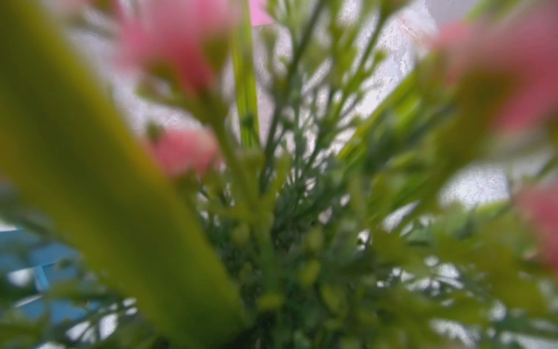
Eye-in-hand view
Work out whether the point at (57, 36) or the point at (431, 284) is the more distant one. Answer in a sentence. The farther one is the point at (431, 284).
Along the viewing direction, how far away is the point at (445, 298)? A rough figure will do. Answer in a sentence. The point at (445, 298) sits about 0.07m away.
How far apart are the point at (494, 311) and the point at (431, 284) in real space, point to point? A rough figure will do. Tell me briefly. Estimated: 0.02m.
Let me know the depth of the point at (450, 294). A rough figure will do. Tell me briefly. Depth: 0.07m.
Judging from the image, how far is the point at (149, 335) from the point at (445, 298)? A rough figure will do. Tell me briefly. About 0.11m, straight-line.
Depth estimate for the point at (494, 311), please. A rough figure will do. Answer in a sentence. It's about 0.07m away.
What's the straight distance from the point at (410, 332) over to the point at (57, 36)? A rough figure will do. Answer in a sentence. They're about 0.12m apart.
